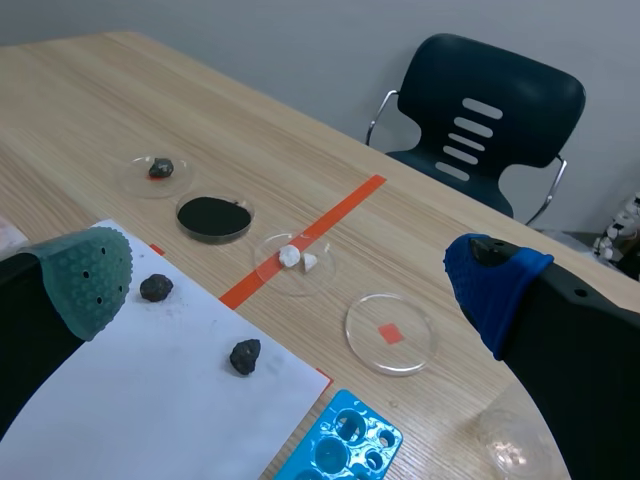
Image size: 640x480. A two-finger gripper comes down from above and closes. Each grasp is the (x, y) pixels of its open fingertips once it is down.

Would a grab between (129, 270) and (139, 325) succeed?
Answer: No

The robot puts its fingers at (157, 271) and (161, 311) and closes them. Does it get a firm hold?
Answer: Yes

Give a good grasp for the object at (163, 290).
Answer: [[155, 319], [158, 265]]

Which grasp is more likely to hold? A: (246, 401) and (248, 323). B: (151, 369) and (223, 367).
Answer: A

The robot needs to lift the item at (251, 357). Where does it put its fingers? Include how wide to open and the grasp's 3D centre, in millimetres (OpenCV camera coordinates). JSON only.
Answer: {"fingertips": [[217, 358], [270, 359]], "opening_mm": 45, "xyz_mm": [-70, 104, 337]}

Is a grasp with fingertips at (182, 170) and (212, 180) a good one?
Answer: No

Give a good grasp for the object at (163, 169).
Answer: [[141, 171], [181, 169]]

